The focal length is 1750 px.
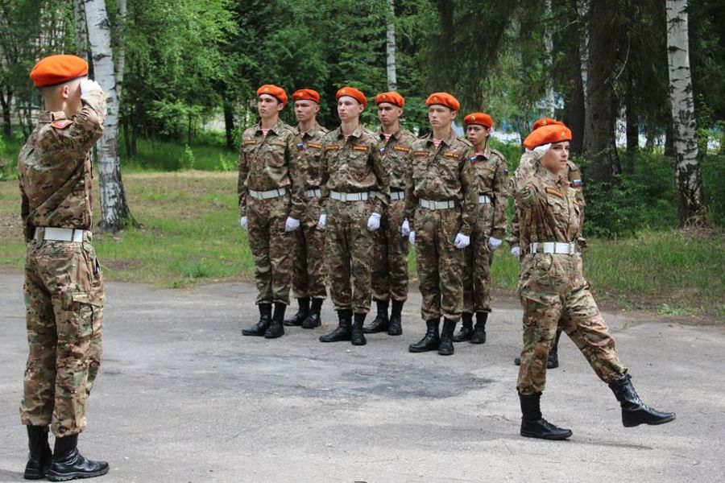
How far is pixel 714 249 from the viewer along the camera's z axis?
23.3 m

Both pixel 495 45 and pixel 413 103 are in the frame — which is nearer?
pixel 495 45

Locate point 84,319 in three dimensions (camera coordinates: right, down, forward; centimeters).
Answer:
(-146, 41, 922)

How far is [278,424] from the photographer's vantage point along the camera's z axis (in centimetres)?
1119

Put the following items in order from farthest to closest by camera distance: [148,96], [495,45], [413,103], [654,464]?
[148,96] > [413,103] > [495,45] > [654,464]

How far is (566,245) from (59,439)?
3.47 metres

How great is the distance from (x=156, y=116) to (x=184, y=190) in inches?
723

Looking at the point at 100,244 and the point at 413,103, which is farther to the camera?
the point at 413,103

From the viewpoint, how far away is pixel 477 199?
1502 cm

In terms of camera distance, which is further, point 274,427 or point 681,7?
point 681,7

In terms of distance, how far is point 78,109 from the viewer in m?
9.14

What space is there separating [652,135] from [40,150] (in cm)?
2868

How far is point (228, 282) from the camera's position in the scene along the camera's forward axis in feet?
72.5

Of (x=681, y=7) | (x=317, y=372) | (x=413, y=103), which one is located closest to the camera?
(x=317, y=372)

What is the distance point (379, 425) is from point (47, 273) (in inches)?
112

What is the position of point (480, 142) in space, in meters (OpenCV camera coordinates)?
(1.10, -0.93, 16.34)

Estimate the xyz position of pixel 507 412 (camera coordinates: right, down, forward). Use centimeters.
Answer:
(98, 116, 1183)

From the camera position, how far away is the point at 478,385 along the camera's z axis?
13236 mm

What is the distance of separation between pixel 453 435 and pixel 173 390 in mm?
2735

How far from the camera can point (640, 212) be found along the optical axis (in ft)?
93.2

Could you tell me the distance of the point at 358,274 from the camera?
1608cm

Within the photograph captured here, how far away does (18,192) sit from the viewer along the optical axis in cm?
4044

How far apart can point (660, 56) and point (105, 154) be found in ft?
31.2
